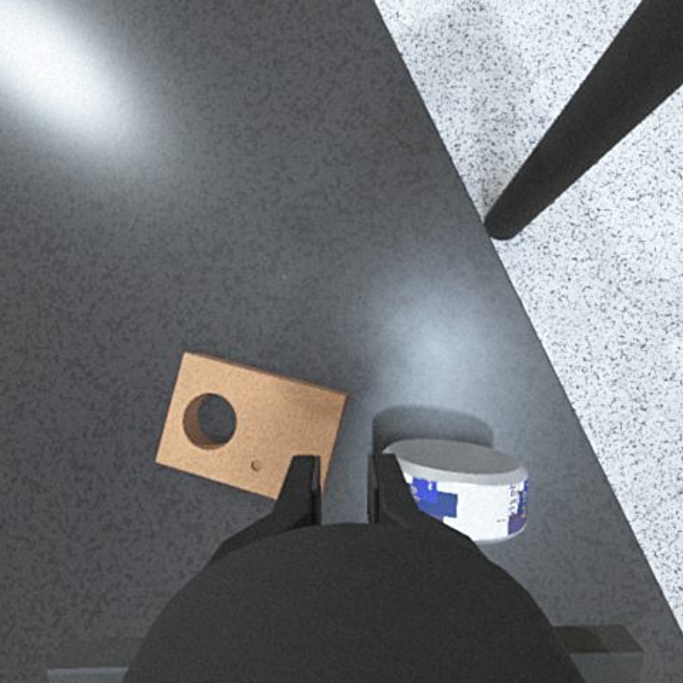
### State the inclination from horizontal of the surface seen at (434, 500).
20°

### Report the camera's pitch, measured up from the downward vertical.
7°

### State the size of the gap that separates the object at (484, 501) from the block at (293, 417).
3.6 cm

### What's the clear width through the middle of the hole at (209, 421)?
4.1 cm

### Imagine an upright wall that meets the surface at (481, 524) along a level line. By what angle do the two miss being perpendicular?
11°

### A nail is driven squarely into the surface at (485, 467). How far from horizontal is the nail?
0°

